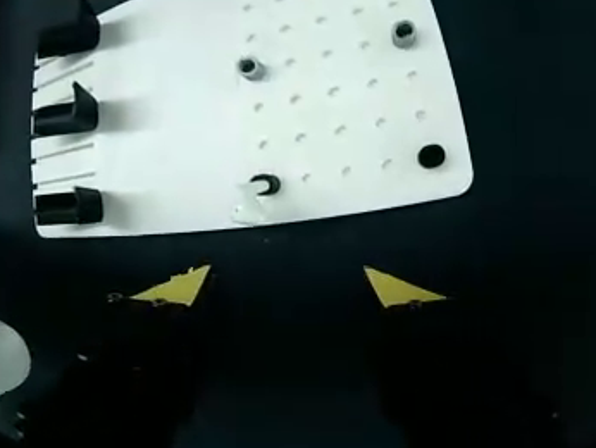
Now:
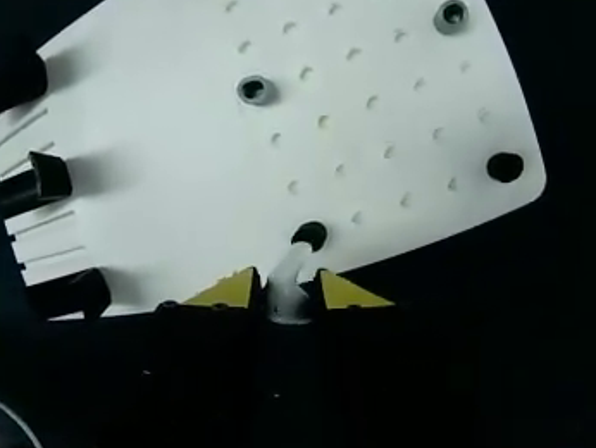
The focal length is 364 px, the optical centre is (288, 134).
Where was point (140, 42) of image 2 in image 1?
[176, 23]
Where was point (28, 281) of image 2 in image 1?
[38, 194]
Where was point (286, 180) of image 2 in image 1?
[259, 139]
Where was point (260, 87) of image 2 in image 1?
[253, 66]
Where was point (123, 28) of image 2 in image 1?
[166, 10]
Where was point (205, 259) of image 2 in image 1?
[186, 193]
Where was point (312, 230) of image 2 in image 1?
[269, 177]
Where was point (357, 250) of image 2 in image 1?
[302, 204]
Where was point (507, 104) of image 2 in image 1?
[442, 108]
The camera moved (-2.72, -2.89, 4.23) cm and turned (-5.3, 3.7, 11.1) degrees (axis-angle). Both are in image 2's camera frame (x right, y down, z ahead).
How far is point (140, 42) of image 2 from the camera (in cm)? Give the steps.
Same point in image 1: (176, 23)
Lens distortion: too large to triangulate
Depth ≈ 15.7 cm
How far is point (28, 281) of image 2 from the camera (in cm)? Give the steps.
Same point in image 1: (38, 194)
Lens distortion: too large to triangulate
Depth ≈ 18.5 cm
